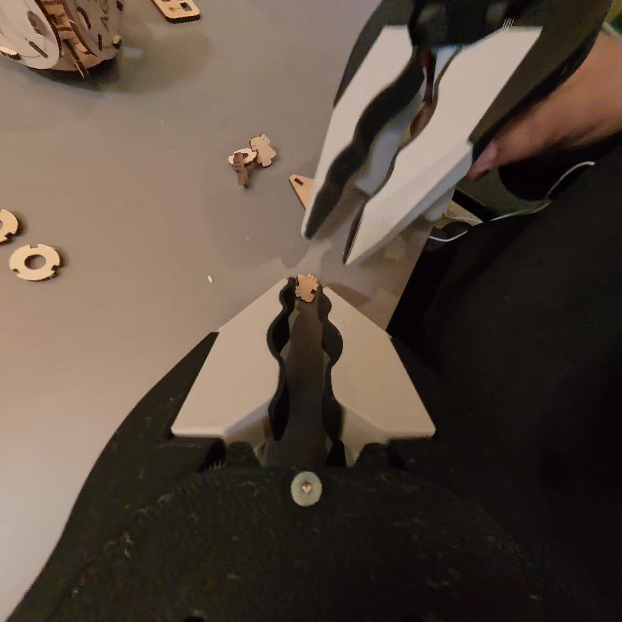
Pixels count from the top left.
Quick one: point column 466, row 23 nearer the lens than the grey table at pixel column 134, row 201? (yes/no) yes
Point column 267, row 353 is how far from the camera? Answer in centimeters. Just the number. 8.7
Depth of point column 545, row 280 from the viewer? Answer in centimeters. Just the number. 12.8
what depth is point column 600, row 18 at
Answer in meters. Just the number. 0.083
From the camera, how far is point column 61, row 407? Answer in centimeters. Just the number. 11.0
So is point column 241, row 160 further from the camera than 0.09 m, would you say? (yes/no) yes
